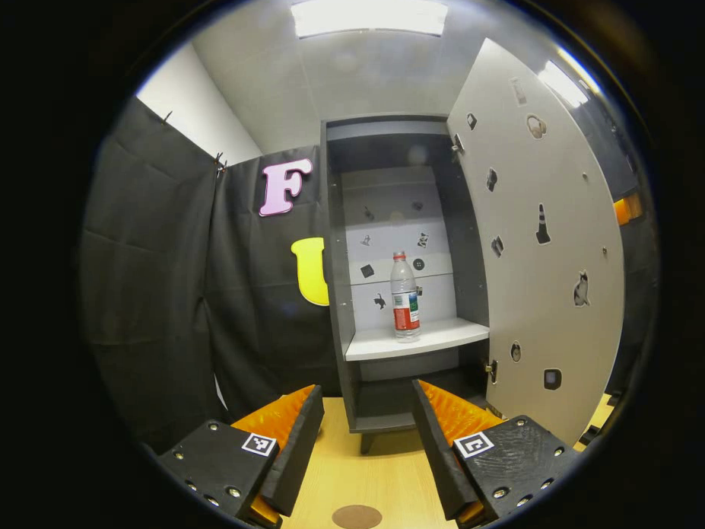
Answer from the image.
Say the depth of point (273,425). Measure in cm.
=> 9.8
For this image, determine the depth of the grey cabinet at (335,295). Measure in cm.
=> 50.6
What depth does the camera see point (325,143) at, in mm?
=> 557
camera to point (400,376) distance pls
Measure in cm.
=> 75.1
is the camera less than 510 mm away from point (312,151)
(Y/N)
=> N.
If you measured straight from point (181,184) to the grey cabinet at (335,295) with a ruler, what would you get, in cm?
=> 147.9
